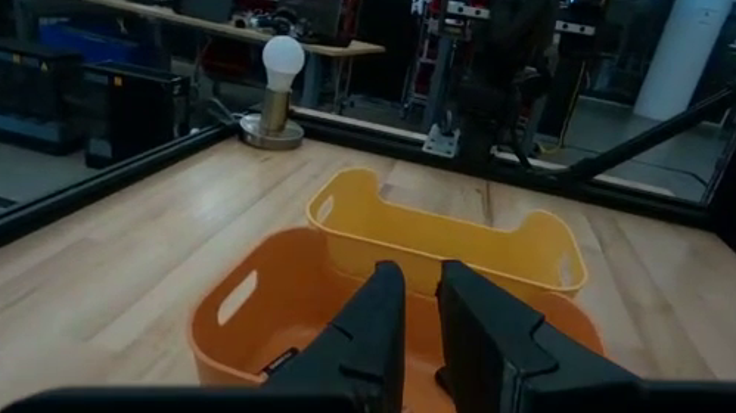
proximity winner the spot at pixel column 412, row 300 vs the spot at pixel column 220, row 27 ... the spot at pixel column 412, row 300
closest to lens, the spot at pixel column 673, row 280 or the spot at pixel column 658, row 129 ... the spot at pixel column 673, row 280
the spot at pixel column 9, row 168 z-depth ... 229.3cm
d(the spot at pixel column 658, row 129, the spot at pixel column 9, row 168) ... 269.2cm
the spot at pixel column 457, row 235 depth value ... 46.7cm
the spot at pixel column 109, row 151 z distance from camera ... 244.1cm
